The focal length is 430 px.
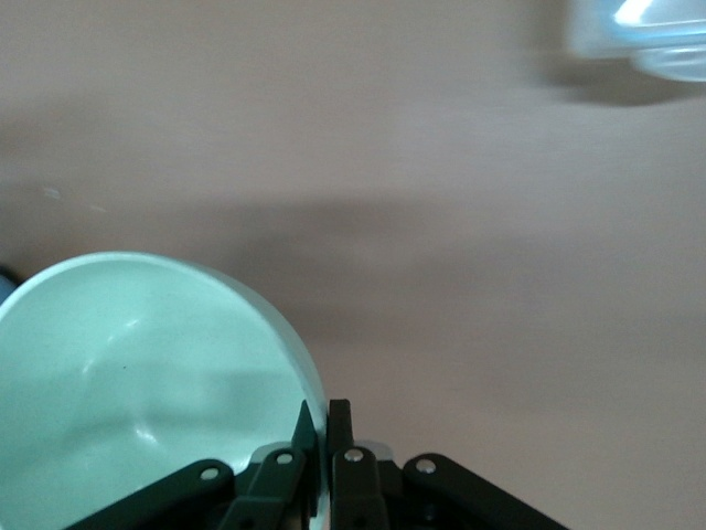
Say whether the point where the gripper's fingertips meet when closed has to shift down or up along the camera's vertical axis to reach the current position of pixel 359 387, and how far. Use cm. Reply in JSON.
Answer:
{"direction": "down", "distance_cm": 4.0}

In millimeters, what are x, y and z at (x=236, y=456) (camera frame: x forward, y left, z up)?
(181, 51, -81)

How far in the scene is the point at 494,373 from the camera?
1.069ft

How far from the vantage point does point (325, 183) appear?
323mm

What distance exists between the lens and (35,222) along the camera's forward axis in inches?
15.15

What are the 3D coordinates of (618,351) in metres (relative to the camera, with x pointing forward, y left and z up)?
(0.304, -0.188, -0.061)

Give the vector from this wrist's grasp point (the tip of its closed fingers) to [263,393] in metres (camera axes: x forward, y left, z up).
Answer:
(0.016, 0.028, 0.006)

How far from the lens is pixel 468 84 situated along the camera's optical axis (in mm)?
288

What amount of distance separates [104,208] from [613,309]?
413 millimetres

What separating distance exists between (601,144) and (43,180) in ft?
1.471

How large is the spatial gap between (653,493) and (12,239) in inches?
23.03

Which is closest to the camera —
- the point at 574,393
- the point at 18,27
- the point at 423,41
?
the point at 423,41

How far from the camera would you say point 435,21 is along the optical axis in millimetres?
284

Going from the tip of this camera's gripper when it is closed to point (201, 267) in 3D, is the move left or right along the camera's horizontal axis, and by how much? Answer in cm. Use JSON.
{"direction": "left", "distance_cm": 4.5}

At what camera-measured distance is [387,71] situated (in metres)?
0.297

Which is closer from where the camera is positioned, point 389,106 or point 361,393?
point 389,106

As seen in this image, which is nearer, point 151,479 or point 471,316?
point 151,479

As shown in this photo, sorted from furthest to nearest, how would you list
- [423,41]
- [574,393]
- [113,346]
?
[574,393] → [423,41] → [113,346]

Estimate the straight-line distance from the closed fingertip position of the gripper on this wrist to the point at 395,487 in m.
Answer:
0.058

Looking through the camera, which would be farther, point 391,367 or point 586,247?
point 391,367

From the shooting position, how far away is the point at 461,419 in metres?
0.340

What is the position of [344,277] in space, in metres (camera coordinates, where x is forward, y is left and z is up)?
(0.336, 0.009, -0.009)

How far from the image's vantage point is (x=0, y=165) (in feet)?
1.242

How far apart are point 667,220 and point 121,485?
0.343 m

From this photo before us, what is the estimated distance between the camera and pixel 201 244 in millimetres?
355

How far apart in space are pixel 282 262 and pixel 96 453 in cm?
19.5

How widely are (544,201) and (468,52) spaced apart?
4.45 inches
